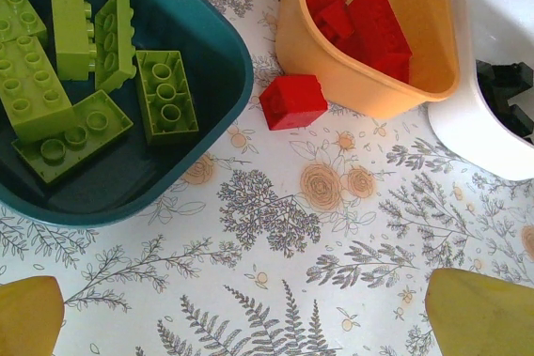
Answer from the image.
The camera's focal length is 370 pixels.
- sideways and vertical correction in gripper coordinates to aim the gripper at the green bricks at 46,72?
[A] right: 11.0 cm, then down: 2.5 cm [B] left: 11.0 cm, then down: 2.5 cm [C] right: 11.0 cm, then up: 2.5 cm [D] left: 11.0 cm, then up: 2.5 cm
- [D]
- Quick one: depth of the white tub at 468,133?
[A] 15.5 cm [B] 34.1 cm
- [B]
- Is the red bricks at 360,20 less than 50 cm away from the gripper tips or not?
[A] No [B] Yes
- [B]
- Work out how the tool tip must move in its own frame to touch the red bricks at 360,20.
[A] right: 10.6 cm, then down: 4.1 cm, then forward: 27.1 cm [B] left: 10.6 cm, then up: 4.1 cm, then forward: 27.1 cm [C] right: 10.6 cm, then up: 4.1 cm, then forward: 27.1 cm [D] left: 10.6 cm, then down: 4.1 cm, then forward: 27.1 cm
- [C]
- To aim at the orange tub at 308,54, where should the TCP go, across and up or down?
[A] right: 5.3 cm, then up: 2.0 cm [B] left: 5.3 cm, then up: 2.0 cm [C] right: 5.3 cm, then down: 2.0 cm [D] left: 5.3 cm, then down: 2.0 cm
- [A]
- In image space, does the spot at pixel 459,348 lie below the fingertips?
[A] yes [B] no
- [A]
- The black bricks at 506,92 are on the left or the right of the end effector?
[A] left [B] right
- [B]
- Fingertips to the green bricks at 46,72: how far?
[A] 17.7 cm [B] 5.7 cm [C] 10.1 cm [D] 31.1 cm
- [A]
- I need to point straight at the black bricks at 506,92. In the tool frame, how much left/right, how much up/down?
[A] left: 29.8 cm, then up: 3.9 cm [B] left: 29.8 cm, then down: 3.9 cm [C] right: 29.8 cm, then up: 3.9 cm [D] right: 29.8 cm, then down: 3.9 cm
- [D]
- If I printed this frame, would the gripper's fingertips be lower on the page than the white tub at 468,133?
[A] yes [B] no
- [A]
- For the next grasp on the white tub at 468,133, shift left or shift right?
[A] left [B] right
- [B]
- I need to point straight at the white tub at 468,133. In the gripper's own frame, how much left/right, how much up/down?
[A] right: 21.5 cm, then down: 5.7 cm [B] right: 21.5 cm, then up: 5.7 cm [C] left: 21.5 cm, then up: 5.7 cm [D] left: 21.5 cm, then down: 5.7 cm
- [A]
